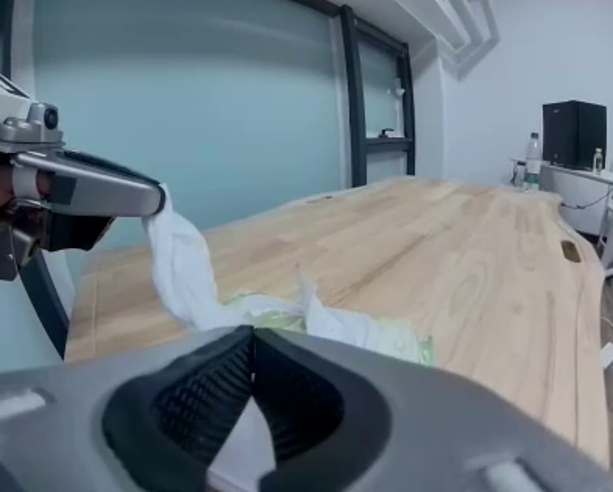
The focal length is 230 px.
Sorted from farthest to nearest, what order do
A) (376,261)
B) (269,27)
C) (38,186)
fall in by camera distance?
1. (269,27)
2. (376,261)
3. (38,186)

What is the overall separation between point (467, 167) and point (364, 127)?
205.3cm

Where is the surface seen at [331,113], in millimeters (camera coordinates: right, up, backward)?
(179, 793, -1318)

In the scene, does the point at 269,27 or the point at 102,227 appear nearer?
the point at 102,227

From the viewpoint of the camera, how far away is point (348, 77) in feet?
4.125

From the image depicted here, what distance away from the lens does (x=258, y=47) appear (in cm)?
86.2

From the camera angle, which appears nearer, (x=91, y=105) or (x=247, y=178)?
(x=91, y=105)

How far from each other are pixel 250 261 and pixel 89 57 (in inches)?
35.43

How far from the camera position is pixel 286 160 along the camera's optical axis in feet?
3.836

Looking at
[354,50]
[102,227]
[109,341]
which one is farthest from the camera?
[354,50]

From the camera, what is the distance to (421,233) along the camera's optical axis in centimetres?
49.4

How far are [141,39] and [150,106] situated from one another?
0.273m

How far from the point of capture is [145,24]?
50.6cm

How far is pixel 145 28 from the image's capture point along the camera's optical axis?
0.514 metres

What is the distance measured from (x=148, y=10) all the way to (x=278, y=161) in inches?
35.18

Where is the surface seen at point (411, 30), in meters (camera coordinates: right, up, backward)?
(0.922, 1.607, -1.395)

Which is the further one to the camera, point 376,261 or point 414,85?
point 414,85

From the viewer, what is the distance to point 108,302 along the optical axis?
0.860 ft

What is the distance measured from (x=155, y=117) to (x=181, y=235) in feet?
2.690

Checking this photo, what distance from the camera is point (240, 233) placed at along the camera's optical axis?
52.3 cm

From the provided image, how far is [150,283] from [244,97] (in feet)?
3.050

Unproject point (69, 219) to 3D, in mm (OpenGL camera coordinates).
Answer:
(-199, 17, -137)

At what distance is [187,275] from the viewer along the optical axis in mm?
160
